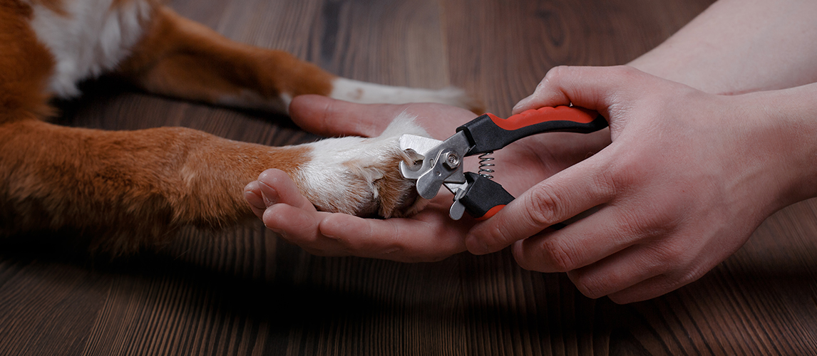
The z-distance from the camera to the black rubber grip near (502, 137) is 32.7cm.
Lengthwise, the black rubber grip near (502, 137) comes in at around 8.5cm.
